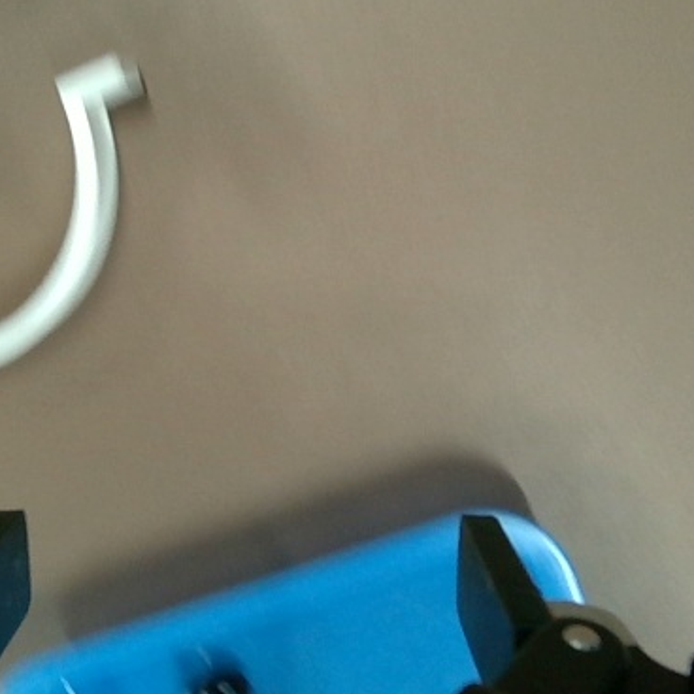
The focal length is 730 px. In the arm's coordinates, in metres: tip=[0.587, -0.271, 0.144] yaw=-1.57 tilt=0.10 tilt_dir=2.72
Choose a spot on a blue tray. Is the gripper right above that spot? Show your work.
Blue tray: pixel (340, 638)
Going straight down, the gripper lands at: (279, 361)
Gap right in the picture ≈ 0.025 m
Gap up in the picture ≈ -0.130 m
Picture right, in the arm's axes = (cos(yaw), sin(yaw)) = (cos(-1.57), sin(-1.57)) = (0.001, -1.000)
Picture up, in the arm's axes = (-sin(yaw), cos(yaw)) = (1.000, 0.001)
Move = gap right · picture right + gap up · picture up = 0.025 · (0.001, -1.000) + (-0.130) · (1.000, 0.001) = (-0.130, -0.025) m
Goal = tip + move = (0.587, -0.271) + (-0.130, -0.025) = (0.457, -0.296) m
Distance to move = √((-0.130)² + (-0.025)²) = 0.132 m
Lined up (within 0.02 m)? 0.132 ≥ 0.02, so no
